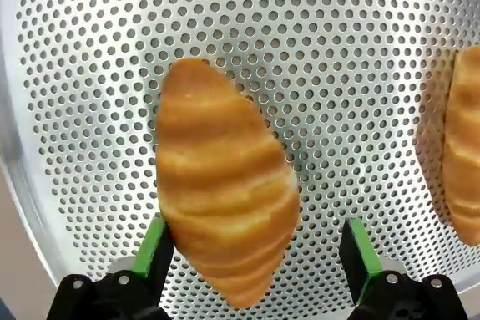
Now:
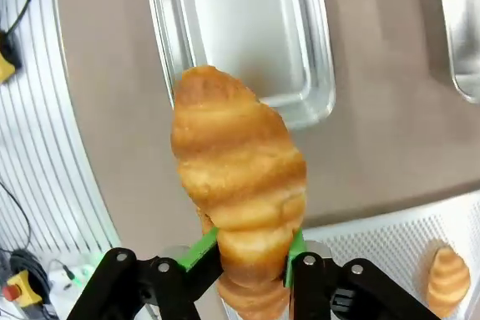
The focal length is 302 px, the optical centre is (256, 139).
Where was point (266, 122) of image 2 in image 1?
moved
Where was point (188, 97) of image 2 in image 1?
moved
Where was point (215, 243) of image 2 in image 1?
on the gripper
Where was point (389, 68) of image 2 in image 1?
out of view
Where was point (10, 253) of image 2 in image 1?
out of view
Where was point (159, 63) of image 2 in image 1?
out of view
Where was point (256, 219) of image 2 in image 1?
moved
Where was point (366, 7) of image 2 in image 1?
out of view
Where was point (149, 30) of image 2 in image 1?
out of view
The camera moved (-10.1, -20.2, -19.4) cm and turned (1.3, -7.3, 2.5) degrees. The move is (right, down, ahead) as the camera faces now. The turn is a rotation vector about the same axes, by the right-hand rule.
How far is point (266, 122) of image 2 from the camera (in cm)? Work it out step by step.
Match in image 1: it moved, so can't triangulate
Depth ≈ 11.1 cm
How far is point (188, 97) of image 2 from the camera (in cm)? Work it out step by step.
Match in image 1: it moved, so can't triangulate
Depth ≈ 10.9 cm
